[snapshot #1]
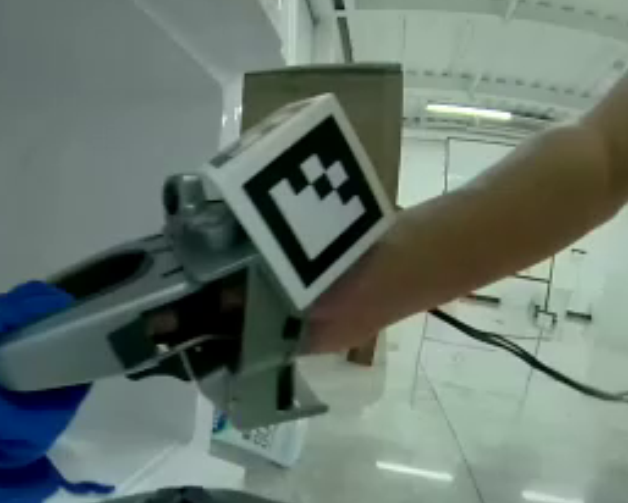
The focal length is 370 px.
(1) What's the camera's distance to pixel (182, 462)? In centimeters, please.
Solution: Pixel (182, 462) has a depth from the camera of 25.2 cm.
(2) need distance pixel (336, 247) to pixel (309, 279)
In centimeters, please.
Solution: Straight-line distance, pixel (336, 247) to pixel (309, 279): 1.8 cm.
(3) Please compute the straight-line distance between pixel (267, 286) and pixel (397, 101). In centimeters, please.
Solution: Between pixel (267, 286) and pixel (397, 101), the distance is 87.5 cm.
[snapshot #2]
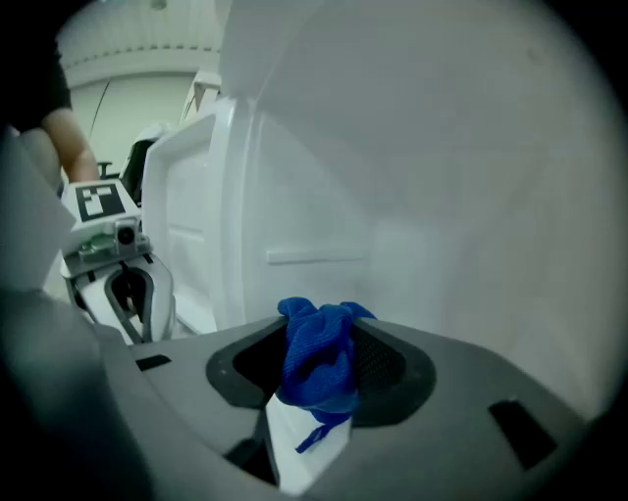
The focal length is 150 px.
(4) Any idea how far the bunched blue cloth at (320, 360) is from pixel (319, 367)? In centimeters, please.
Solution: The distance from the bunched blue cloth at (320, 360) to pixel (319, 367) is 0.4 cm.
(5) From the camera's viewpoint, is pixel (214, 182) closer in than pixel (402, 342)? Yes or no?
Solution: No.
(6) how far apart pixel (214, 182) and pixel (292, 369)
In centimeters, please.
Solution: Pixel (292, 369) lies at a distance from pixel (214, 182) of about 15.9 cm.
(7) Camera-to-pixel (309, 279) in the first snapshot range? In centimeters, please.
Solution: Relative to the camera, pixel (309, 279) in the first snapshot sits at a depth of 15.0 cm.
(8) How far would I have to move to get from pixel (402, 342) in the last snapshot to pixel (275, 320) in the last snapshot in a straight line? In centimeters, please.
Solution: The distance of pixel (402, 342) in the last snapshot from pixel (275, 320) in the last snapshot is about 8.0 cm.
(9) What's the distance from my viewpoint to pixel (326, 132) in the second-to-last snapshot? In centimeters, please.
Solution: Pixel (326, 132) in the second-to-last snapshot lies at roughly 15.0 cm from the camera.
